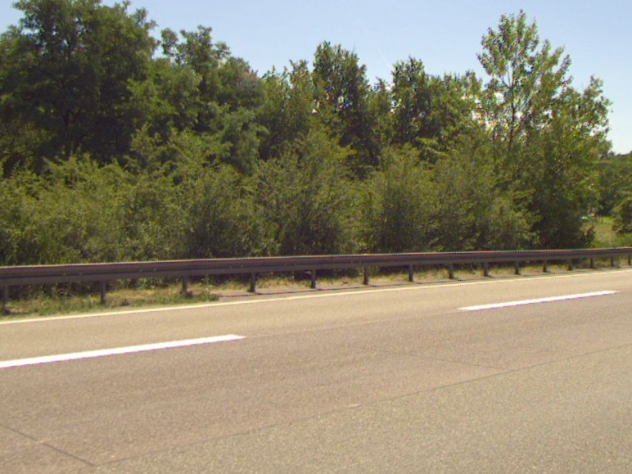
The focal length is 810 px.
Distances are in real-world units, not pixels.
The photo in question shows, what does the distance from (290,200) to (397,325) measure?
34.5 ft

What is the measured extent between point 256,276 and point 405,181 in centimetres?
784

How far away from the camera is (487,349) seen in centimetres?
977

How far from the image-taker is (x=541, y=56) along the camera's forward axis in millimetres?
34347

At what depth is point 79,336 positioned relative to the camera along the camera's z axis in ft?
33.8

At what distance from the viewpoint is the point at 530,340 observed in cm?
1053

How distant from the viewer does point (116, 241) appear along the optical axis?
17.2 meters

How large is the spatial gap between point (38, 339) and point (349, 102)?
5004 centimetres

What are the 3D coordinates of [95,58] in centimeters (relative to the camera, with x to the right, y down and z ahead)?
(-998, -777, 3576)

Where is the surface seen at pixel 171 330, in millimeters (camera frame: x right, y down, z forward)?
(-1987, 1233, 11027)

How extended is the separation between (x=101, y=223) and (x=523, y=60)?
80.5 feet

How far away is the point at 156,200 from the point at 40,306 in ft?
22.6

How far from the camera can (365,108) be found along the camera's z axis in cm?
5792

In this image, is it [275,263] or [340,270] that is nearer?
[275,263]

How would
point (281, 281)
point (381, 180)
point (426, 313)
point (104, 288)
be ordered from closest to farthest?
point (426, 313), point (104, 288), point (281, 281), point (381, 180)

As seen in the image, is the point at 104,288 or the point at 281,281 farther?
the point at 281,281

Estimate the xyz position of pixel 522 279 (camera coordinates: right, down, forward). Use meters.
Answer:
(5.33, 1.07, 21.89)

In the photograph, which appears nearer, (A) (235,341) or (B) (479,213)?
(A) (235,341)

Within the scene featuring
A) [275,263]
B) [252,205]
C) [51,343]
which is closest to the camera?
[51,343]

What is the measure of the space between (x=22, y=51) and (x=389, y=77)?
36459 mm

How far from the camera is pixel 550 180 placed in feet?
110

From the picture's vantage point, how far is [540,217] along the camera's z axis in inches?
1247

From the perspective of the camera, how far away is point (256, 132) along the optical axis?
42501mm
